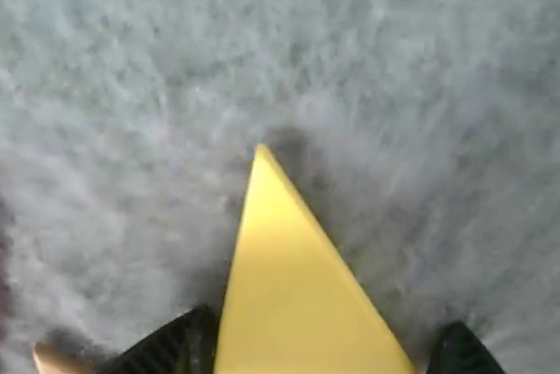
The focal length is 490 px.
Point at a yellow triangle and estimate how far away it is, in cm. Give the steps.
Location: (309, 364)
Edges: (221, 318), (406, 356)
Size in the image = sqrt((406 - 221)**2 + (356 - 318)**2) = 189 px
Physical size ~ 4.2 cm
Depth = focal length * physical size / size in the image = 490 * 4.2 / 189 = 10.9 cm
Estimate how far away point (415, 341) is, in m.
0.114
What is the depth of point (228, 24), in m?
0.086
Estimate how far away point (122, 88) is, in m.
0.091
